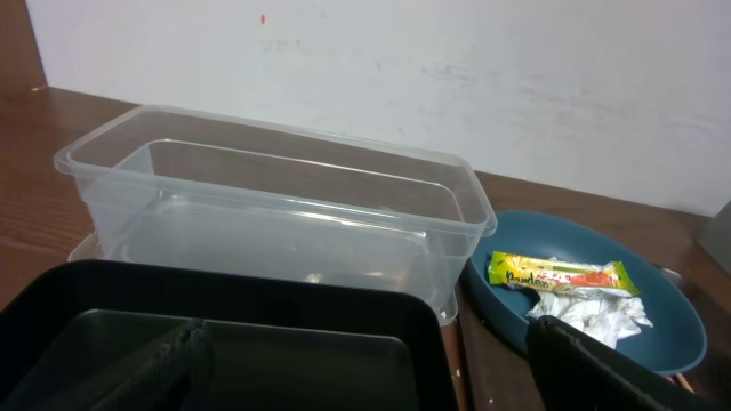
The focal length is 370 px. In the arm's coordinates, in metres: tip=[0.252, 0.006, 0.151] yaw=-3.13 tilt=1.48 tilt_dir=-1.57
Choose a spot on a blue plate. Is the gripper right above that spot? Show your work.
Blue plate: pixel (533, 234)
Spot straight below the gripper: below the image
Offset right in the image ≈ 0.216 m
Offset up in the image ≈ 0.278 m
Image right, in the arm's axes = (cos(yaw), sin(yaw)) = (cos(-3.13), sin(-3.13)) = (-1.000, -0.012)
Image up, in the arm's axes = (-sin(yaw), cos(yaw)) = (0.012, -1.000)
Move = offset right × image right + offset up × image up = 0.216 × (-1.000, -0.012) + 0.278 × (0.012, -1.000) = (-0.213, -0.281) m
Target = tip + move = (0.252, 0.006) + (-0.213, -0.281) = (0.039, -0.275) m
Length of the move = √((-0.213)² + (-0.281)²) = 0.353 m
Lined up (within 0.02 m)? 0.353 ≥ 0.02, so no
